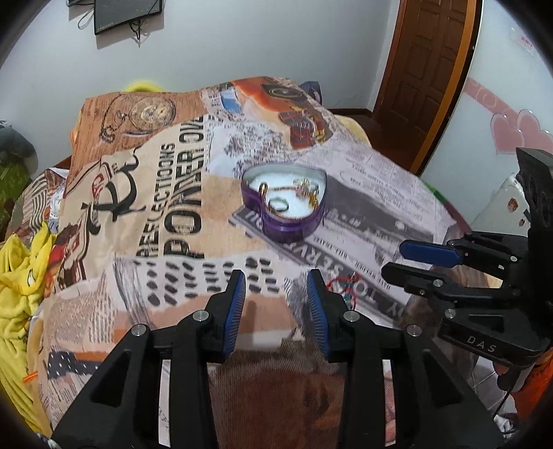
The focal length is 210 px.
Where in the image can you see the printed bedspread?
(166, 221)

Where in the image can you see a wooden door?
(429, 69)

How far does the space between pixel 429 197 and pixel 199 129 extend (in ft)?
1.332

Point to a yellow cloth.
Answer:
(17, 276)

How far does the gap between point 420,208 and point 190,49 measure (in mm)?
1378

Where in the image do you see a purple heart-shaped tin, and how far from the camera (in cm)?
[284,204], 22.6 cm

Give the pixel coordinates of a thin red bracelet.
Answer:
[340,284]

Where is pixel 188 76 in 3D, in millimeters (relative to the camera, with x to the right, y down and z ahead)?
(-547, -904, 1008)

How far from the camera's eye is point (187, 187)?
0.232 metres

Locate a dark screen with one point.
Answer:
(127,12)

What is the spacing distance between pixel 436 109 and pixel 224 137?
1.835m

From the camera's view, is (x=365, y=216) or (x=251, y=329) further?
(x=365, y=216)

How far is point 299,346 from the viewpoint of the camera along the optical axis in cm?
14.0

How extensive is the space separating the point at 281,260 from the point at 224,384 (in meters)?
0.127

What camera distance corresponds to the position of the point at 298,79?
1371mm

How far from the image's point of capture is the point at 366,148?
0.374 meters

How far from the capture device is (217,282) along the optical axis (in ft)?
0.571

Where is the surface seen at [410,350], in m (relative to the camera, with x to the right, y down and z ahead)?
(0.048, 0.046, 0.055)

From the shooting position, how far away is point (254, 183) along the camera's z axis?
9.37 inches

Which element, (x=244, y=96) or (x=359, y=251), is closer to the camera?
(x=359, y=251)

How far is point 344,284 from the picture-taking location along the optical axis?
18.6 centimetres

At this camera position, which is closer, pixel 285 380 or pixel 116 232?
pixel 285 380

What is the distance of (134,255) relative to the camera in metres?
0.163
